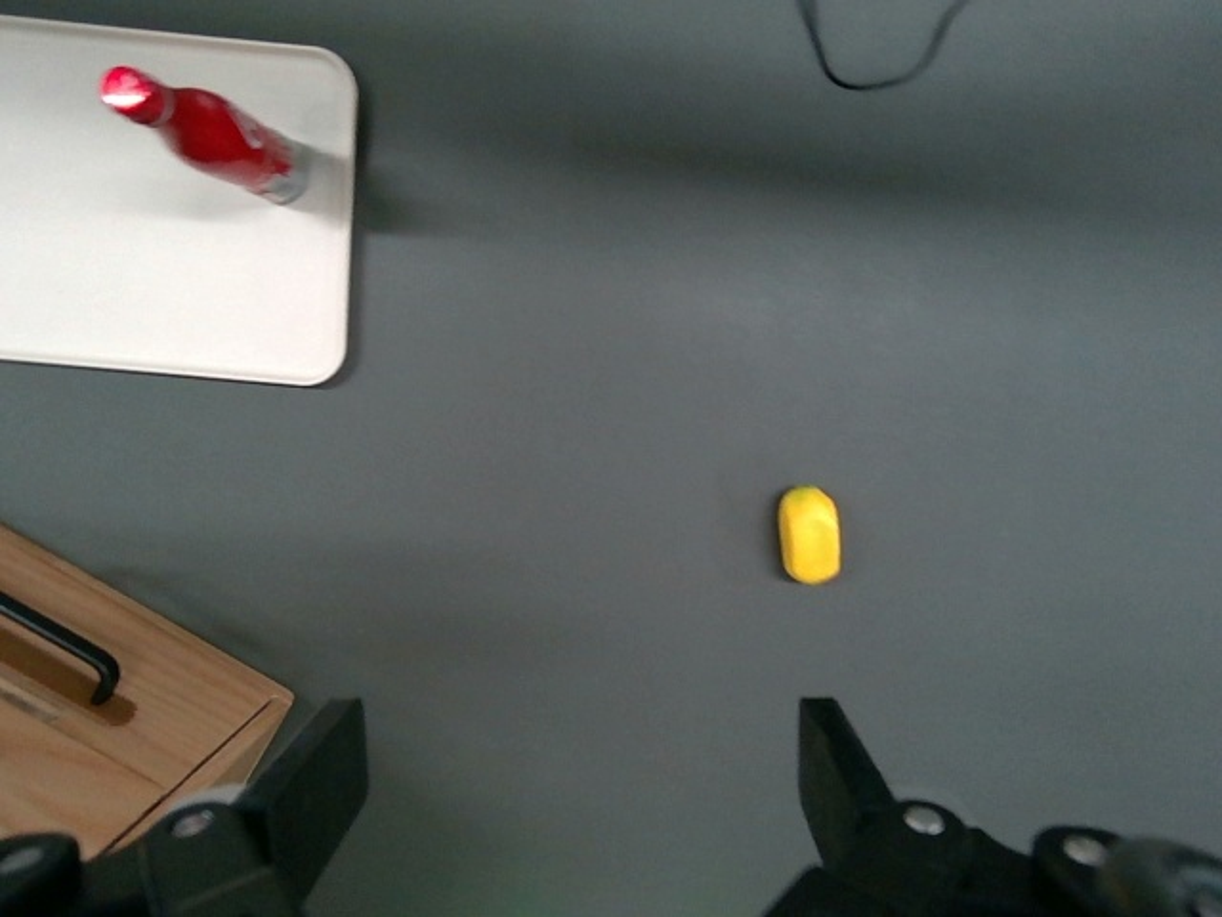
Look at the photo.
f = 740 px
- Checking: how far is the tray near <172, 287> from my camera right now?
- 60.6 centimeters from the camera.
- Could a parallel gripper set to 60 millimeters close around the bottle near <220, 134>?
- Yep.
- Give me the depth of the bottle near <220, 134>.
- I'd say 47.8 centimeters.
